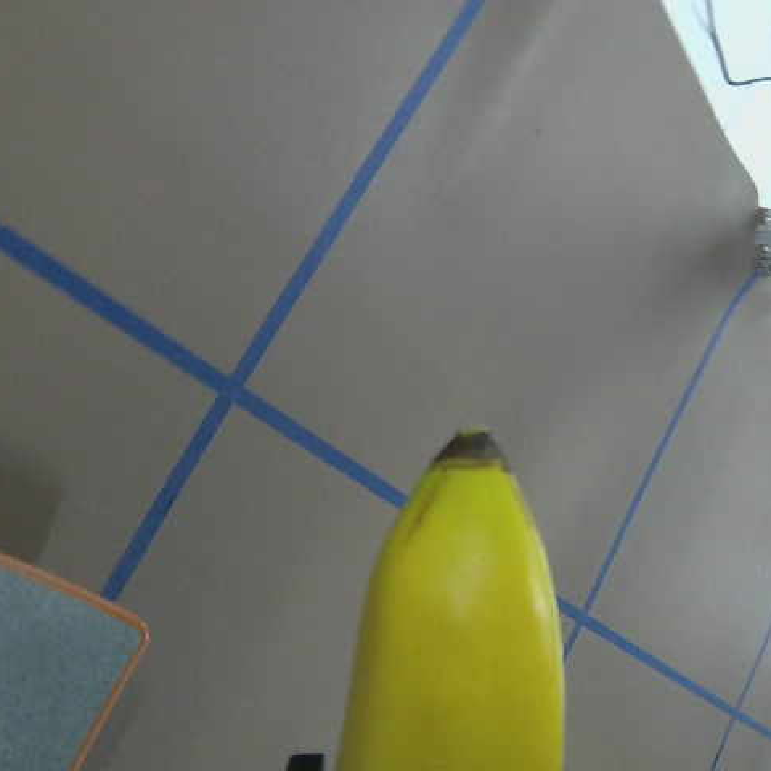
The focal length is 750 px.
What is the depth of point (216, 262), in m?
0.374
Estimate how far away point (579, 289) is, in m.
0.550
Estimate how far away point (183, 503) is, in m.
0.389
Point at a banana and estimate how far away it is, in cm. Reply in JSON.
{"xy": [456, 675], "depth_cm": 12.5}
